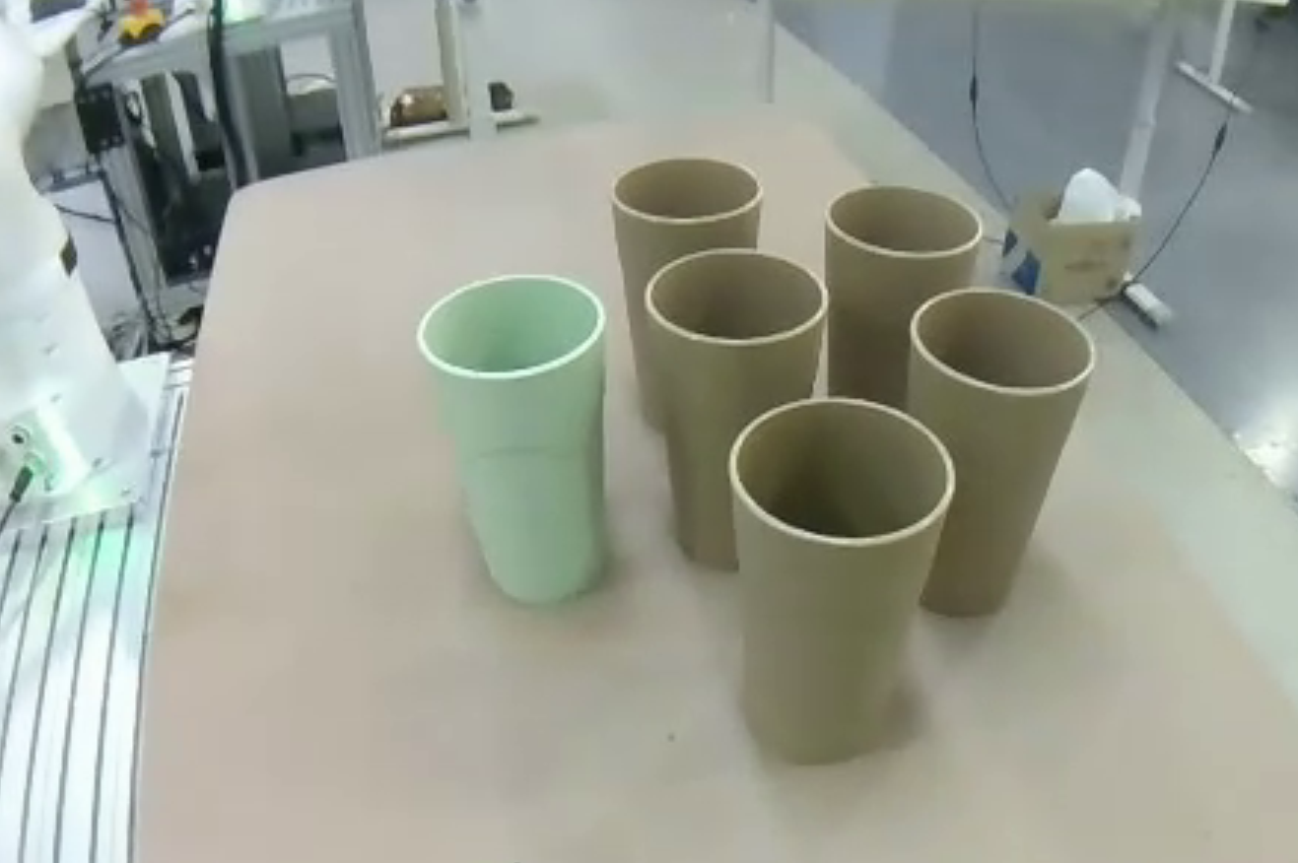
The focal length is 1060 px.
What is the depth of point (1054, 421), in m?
0.46
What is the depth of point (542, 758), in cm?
50.1
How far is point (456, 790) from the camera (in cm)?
48.5
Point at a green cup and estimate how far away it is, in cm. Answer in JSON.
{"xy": [492, 403], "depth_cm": 46.1}
